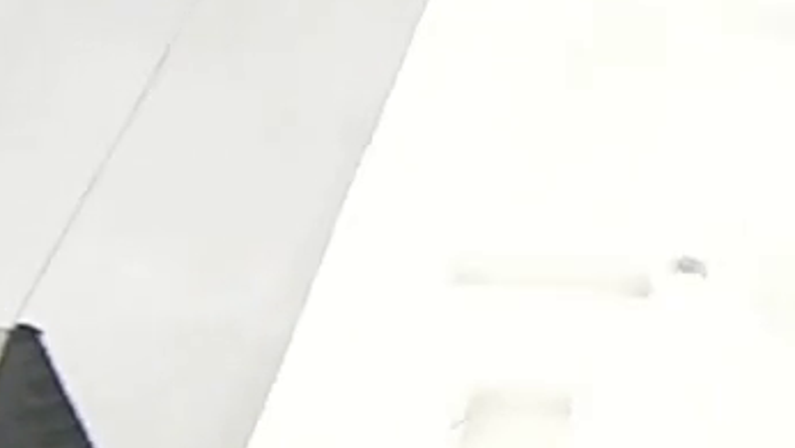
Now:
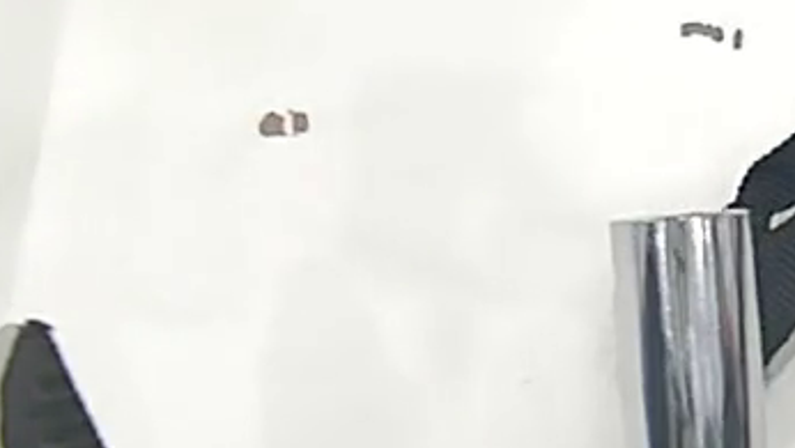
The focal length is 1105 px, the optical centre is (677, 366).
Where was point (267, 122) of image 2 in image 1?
out of view
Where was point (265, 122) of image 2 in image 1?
out of view
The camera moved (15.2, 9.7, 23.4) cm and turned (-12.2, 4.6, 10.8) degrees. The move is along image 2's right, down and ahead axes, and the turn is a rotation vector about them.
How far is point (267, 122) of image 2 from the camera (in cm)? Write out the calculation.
In image 1: out of view, so can't triangulate
Depth by eye ≈ 20.1 cm
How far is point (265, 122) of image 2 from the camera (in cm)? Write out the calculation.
In image 1: out of view, so can't triangulate
Depth by eye ≈ 20.1 cm
